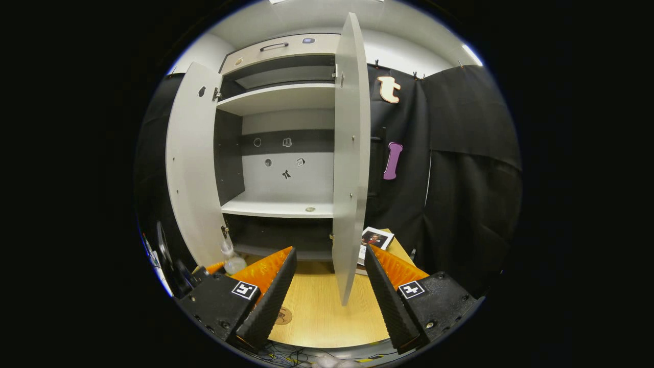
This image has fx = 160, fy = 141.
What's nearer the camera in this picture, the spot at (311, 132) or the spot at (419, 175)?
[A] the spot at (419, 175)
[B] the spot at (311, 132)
[B]
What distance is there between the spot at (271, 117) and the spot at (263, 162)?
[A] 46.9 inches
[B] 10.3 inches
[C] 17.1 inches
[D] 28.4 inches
[B]
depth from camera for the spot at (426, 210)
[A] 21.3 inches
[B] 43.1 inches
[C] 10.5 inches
[B]
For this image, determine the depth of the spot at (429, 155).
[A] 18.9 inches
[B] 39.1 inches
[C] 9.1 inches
[B]
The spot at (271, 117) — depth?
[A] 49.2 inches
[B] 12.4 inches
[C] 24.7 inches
[C]
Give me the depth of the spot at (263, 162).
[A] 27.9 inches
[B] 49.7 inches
[A]
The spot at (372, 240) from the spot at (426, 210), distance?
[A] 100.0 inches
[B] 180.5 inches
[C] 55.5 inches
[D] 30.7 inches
[D]
